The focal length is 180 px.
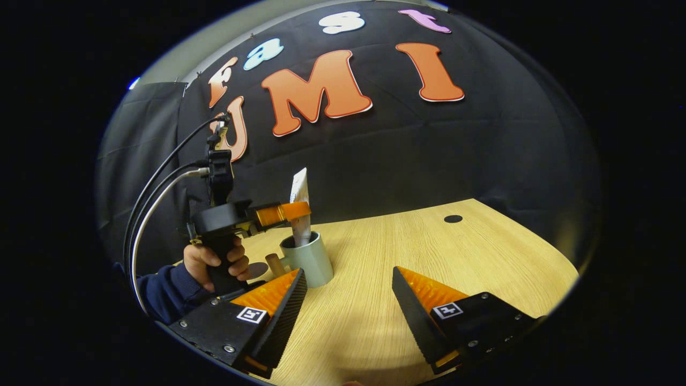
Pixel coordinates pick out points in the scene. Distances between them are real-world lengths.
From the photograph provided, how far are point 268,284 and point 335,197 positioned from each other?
50.9 cm

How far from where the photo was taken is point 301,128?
0.53m

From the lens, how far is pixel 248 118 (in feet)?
1.86

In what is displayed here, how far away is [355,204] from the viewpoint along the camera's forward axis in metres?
0.60

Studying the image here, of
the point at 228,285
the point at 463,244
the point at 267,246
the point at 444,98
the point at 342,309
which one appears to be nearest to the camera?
the point at 228,285

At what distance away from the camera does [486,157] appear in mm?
400

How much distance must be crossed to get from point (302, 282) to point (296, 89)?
62.9cm

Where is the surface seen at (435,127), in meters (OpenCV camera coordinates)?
(0.274, -0.237, 0.420)

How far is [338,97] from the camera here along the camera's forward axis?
456mm

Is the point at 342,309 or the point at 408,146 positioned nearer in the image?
the point at 342,309

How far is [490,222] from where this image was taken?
305mm

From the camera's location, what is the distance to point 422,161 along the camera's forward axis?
47.9cm

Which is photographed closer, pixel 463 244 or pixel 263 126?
pixel 463 244

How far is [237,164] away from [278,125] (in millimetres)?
310

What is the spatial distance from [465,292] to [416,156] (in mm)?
436

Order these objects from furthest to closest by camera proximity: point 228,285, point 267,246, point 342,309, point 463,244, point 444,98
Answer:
point 267,246
point 444,98
point 463,244
point 342,309
point 228,285

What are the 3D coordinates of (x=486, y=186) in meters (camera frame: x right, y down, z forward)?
(0.487, -0.042, 0.436)

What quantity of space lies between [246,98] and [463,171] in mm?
892

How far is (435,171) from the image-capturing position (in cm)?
48.1

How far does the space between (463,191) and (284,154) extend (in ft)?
2.12

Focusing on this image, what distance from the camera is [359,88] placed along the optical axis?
1.405ft

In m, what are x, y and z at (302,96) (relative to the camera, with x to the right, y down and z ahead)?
(-0.141, -0.391, 0.480)

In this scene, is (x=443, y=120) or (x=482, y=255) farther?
(x=443, y=120)
